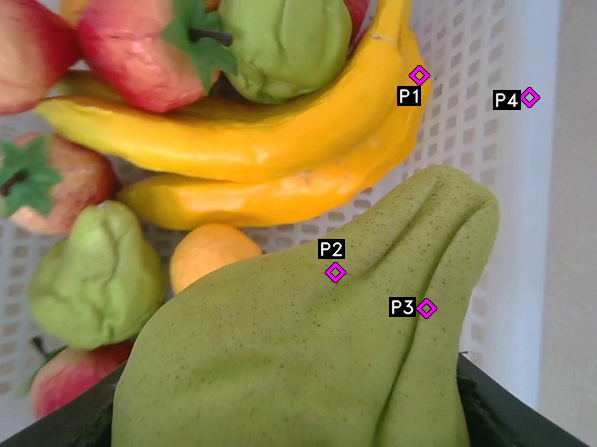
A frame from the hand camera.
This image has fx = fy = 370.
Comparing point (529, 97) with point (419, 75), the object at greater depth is point (419, 75).
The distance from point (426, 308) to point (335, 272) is 0.02 m.
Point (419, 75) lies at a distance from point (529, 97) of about 0.06 m.
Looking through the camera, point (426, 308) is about 0.07 m away.
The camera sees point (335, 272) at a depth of 0.07 m.
